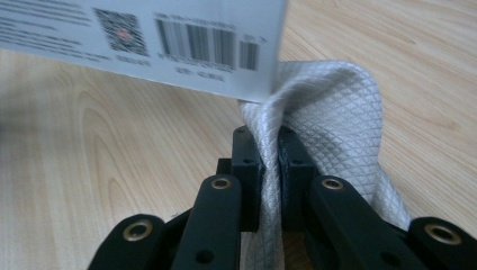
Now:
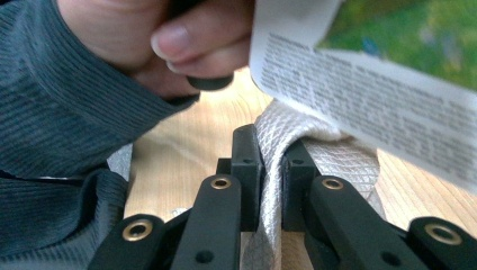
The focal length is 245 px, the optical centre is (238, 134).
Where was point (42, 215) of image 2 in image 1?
out of view
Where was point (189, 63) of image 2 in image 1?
out of view
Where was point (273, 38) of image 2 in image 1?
out of view
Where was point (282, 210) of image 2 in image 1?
moved
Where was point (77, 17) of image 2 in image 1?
out of view
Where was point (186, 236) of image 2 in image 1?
on the gripper
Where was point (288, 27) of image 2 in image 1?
out of view
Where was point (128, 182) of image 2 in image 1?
out of view
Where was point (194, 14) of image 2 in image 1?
out of view
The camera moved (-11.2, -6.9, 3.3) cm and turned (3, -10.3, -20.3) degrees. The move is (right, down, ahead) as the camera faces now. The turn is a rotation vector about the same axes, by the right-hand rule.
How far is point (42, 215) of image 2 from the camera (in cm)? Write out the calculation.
In image 1: out of view, so can't triangulate
Depth by eye ≈ 20.1 cm
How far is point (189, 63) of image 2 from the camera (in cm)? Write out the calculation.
In image 1: out of view, so can't triangulate
Depth by eye ≈ 9.4 cm
